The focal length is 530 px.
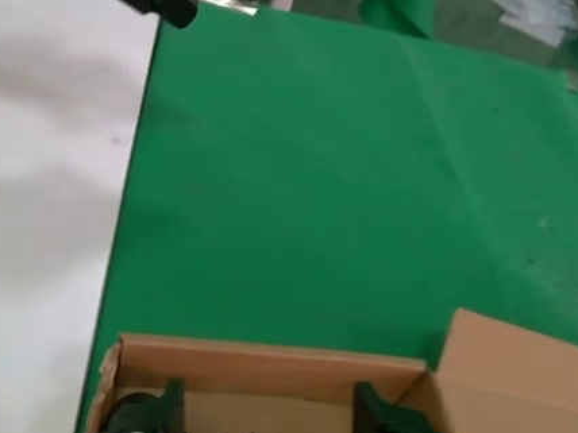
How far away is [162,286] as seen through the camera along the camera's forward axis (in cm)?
35.2

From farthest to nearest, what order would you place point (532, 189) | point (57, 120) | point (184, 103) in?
point (532, 189) → point (184, 103) → point (57, 120)

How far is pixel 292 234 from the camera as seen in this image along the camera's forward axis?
0.415m

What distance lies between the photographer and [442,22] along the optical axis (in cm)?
229.7

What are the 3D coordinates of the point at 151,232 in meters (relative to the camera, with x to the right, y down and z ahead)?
(-0.099, 0.012, 0.376)

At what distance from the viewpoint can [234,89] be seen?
0.509 meters

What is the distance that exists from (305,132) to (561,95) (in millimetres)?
387

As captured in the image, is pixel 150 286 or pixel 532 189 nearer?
pixel 150 286

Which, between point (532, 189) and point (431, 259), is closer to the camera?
point (431, 259)

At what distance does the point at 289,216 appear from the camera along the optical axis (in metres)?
0.427

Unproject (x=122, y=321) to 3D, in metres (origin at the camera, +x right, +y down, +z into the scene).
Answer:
(-0.105, 0.066, 0.327)

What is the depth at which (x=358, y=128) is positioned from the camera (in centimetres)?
52.4

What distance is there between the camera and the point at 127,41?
1.683 ft

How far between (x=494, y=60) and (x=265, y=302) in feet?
1.679

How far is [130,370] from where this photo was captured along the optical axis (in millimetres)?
289

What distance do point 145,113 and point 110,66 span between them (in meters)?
0.070

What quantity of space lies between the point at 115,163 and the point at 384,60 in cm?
35.8

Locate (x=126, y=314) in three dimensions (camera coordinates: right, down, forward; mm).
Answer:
(-104, 63, 331)

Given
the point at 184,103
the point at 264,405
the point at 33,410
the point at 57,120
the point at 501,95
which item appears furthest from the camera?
the point at 501,95

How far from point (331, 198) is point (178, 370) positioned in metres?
0.211

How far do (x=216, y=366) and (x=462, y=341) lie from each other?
15.2cm

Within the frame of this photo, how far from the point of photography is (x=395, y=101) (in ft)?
1.883

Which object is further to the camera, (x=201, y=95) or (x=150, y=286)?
(x=201, y=95)
